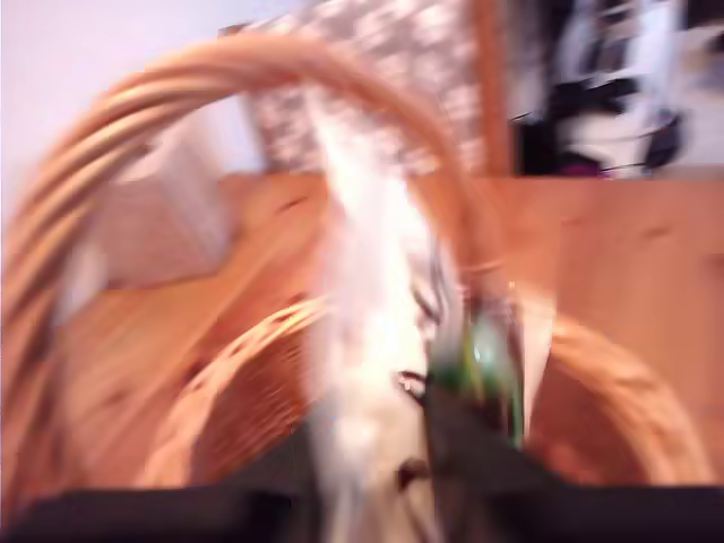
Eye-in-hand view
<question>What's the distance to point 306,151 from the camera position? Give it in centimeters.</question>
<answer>roughly 62.6 cm</answer>
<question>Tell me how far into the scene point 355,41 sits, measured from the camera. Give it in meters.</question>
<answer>roughly 0.516 m</answer>
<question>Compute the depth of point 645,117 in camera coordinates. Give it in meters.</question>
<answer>roughly 1.156 m</answer>
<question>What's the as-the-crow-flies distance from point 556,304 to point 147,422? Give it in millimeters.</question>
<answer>roughly 324 mm</answer>
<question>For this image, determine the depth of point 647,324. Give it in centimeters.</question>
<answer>roughly 34.0 cm</answer>
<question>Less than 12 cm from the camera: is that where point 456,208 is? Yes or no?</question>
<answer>no</answer>
